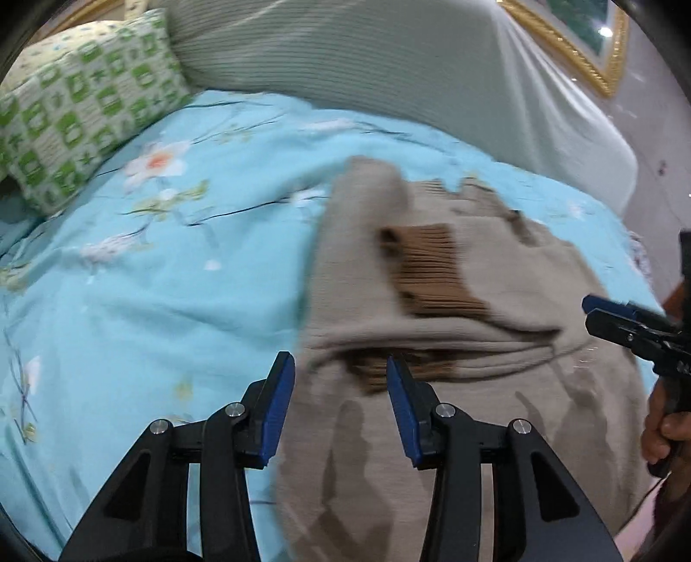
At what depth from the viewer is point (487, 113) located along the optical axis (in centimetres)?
38.1

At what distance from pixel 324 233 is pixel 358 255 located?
3.5 centimetres

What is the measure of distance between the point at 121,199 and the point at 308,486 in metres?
0.32

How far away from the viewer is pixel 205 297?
0.18 metres

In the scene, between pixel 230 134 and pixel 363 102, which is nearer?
pixel 230 134

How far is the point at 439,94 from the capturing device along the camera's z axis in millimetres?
358

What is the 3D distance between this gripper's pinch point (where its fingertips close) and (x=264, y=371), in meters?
0.05

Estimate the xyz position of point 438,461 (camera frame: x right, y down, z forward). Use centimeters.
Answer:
(2.9, 5.1, 6.3)

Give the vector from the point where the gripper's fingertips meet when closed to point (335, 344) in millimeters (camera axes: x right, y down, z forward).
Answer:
(-3, -3, 21)

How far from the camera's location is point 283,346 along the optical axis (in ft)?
0.52

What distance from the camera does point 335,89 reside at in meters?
0.38

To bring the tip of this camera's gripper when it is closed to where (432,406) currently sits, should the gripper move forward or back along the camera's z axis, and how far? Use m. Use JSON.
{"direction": "back", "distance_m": 0.052}

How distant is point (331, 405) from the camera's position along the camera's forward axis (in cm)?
14.5

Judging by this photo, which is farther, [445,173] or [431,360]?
[445,173]

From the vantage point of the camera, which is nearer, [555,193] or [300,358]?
[300,358]

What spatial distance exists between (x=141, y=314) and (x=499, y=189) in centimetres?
49.5

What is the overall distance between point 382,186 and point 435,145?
0.24 meters

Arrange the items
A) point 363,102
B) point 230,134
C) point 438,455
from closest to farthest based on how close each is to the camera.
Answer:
point 438,455 → point 230,134 → point 363,102

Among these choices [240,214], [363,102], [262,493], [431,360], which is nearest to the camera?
[262,493]

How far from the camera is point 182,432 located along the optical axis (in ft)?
0.22

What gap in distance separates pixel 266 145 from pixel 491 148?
0.45 m

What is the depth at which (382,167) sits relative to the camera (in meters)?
0.25

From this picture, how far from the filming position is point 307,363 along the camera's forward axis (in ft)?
0.48

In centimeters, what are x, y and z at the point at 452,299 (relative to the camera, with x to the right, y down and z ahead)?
(7.4, 0.7, 16.8)

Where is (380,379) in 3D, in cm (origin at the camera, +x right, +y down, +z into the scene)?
(2.3, 5.4, 15.2)

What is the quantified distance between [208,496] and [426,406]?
0.233 feet

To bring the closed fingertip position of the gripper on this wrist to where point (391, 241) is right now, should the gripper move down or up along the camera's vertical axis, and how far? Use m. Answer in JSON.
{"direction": "up", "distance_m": 0.072}
